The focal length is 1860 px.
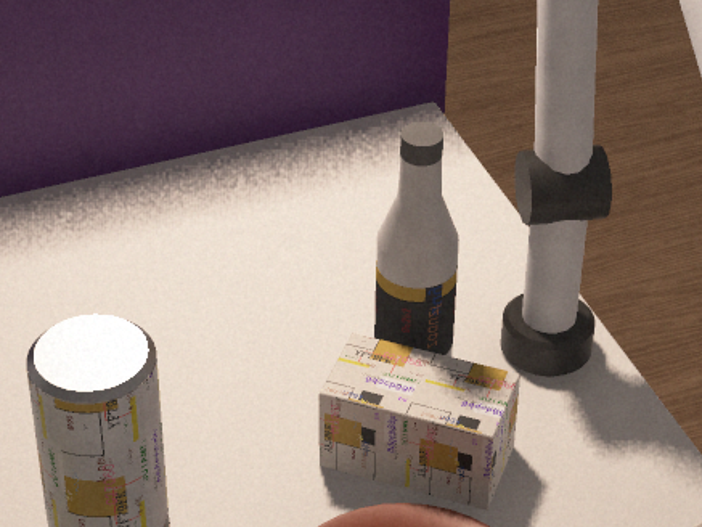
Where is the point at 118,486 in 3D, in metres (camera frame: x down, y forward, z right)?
(0.115, 0.954, -0.120)

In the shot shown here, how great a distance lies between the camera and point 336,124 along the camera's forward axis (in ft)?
5.602

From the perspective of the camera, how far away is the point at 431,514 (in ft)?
4.308

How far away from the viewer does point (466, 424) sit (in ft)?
4.261

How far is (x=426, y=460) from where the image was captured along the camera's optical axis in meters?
1.326

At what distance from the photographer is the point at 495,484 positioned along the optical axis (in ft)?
4.413

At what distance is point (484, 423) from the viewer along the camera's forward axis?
130.0 centimetres

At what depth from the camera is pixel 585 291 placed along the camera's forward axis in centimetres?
276.2

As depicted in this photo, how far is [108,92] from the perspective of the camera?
5.228ft

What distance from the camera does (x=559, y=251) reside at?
1.382m

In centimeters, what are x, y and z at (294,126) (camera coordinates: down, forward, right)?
(-12.5, 169.3, -5.1)
